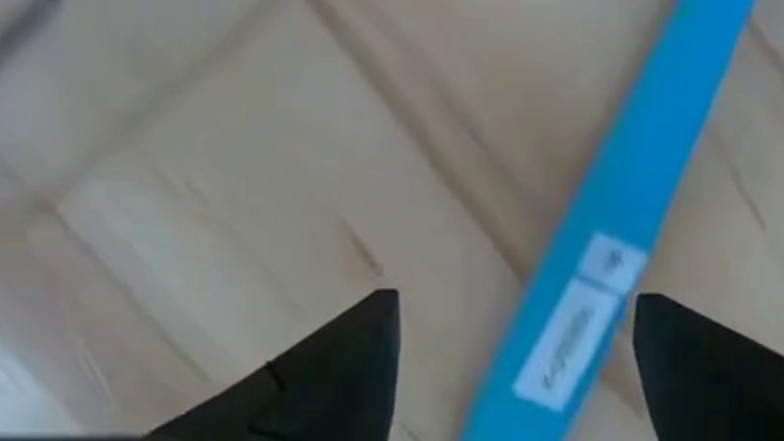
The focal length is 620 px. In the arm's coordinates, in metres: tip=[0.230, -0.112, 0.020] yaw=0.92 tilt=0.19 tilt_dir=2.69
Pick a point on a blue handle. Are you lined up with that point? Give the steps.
Blue handle: pixel (559, 338)
Going straight down, the gripper lands at: (512, 263)
Error right in the image ≈ 0.010 m
Error up in the image ≈ -0.014 m
Image right, in the arm's axes = (cos(yaw), sin(yaw)) = (cos(0.92), sin(0.92)) = (0.606, 0.796)
Image up, in the arm's axes = (-sin(yaw), cos(yaw)) = (-0.796, 0.606)
Move = error right × image right + error up × image up = 0.010 × (0.606, 0.796) + (-0.014) × (-0.796, 0.606) = (0.017, -0.001) m
Goal = tip + move = (0.230, -0.112) + (0.017, -0.001) = (0.247, -0.113) m
Length of the move = √(0.017² + (-0.001)²) = 0.017 m
Lined up (within 0.02 m)? 0.017 < 0.02, so yes
